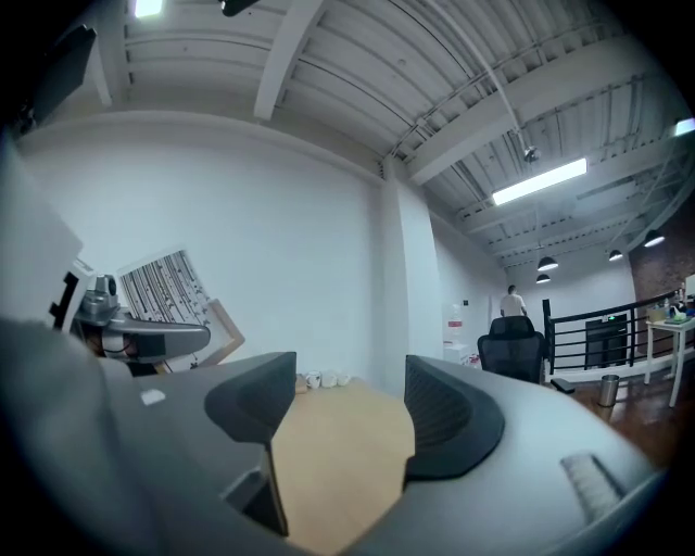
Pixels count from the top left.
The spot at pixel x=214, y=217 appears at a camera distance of 80 centimeters.
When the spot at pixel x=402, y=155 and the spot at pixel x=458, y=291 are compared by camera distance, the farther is the spot at pixel x=458, y=291.
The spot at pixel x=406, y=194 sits 150 centimeters from the camera.
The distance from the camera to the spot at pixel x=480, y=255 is 314 centimeters.
